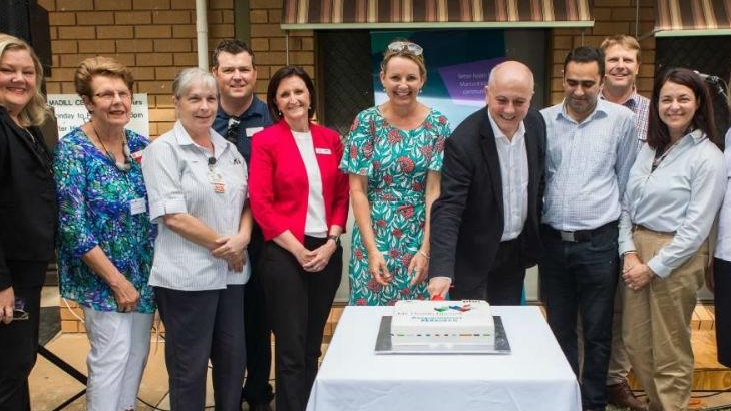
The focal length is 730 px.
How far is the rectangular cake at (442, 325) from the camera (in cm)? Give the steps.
Edge pixels: (390, 325), (494, 325)
Real size ≈ 30.0 cm
Size in the image = 494 - 390 = 104 px
Distance = focal length · real size / size in the image = 730 · 30.0 / 104 = 210.6 cm
